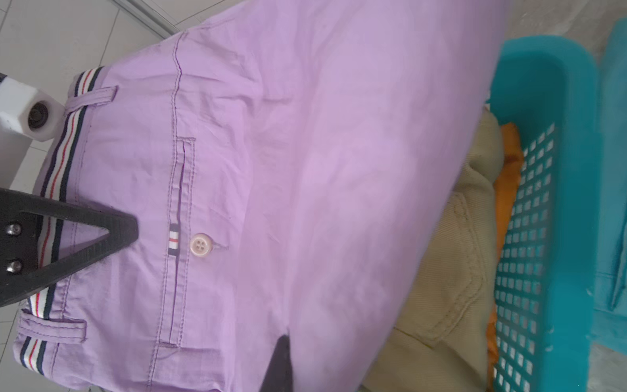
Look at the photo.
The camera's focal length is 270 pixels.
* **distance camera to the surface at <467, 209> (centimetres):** 20.3
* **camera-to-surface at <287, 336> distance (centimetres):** 9.0
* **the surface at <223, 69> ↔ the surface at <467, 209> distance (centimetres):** 20.6
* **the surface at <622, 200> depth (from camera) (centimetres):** 19.7
